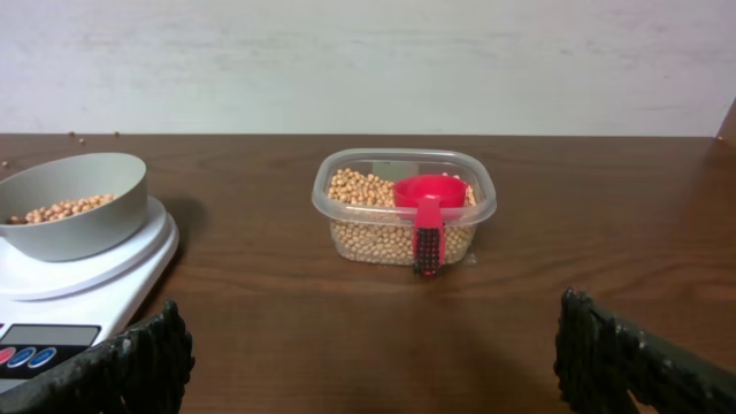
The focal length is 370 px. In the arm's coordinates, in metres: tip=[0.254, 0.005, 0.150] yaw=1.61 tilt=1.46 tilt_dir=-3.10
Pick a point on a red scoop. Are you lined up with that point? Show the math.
Red scoop: pixel (430, 193)
Going straight down, the gripper lands: below the image
Gap right in the image: about 0.059 m
Gap up in the image: about 0.240 m
Image right, in the arm's axes = (cos(yaw), sin(yaw)) = (cos(1.61), sin(1.61)) = (-0.039, 0.999)
Image up, in the arm's axes = (-sin(yaw), cos(yaw)) = (-0.999, -0.039)
Move = gap right * image right + gap up * image up = 0.059 * (-0.039, 0.999) + 0.240 * (-0.999, -0.039) = (-0.242, 0.050) m
Goal = tip + move = (0.254, 0.005) + (-0.242, 0.050) = (0.012, 0.055) m
Distance to move = sqrt((-0.242)^2 + 0.050^2) = 0.247 m
Lined up (within 0.02 m)? 0.247 >= 0.02, so no
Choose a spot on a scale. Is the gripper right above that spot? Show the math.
Scale: pixel (70, 300)
Going straight down, the gripper lands: below the image
Gap right in the image: about -0.229 m
Gap up in the image: about 0.142 m
Image right, in the arm's axes = (cos(yaw), sin(yaw)) = (cos(1.61), sin(1.61)) = (-0.039, 0.999)
Image up, in the arm's axes = (-sin(yaw), cos(yaw)) = (-0.999, -0.039)
Move = gap right * image right + gap up * image up = -0.229 * (-0.039, 0.999) + 0.142 * (-0.999, -0.039) = (-0.133, -0.234) m
Goal = tip + move = (0.254, 0.005) + (-0.133, -0.234) = (0.121, -0.229) m
Distance to move = sqrt((-0.133)^2 + (-0.234)^2) = 0.269 m
Lined up (within 0.02 m)? 0.269 >= 0.02, so no
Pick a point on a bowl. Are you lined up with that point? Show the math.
Bowl: pixel (73, 237)
Going straight down, the gripper lands: below the image
Gap right in the image: about -0.220 m
Gap up in the image: about 0.161 m
Image right, in the arm's axes = (cos(yaw), sin(yaw)) = (cos(1.61), sin(1.61)) = (-0.039, 0.999)
Image up, in the arm's axes = (-sin(yaw), cos(yaw)) = (-0.999, -0.039)
Move = gap right * image right + gap up * image up = -0.220 * (-0.039, 0.999) + 0.161 * (-0.999, -0.039) = (-0.152, -0.226) m
Goal = tip + move = (0.254, 0.005) + (-0.152, -0.226) = (0.102, -0.221) m
Distance to move = sqrt((-0.152)^2 + (-0.226)^2) = 0.272 m
Lined up (within 0.02 m)? 0.272 >= 0.02, so no
